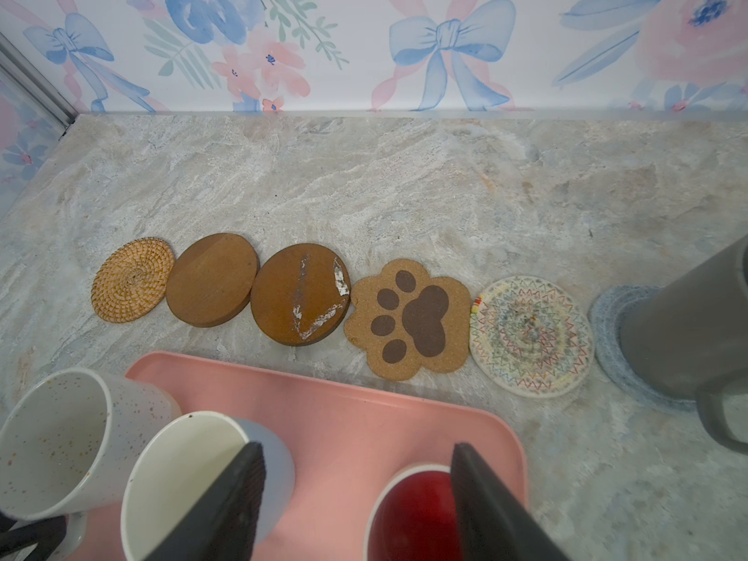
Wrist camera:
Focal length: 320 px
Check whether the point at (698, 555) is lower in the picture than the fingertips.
yes
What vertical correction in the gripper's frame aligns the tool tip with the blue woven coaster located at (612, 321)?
down 70 mm
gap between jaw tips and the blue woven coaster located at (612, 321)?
298 mm
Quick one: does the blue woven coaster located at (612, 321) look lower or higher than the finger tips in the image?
higher
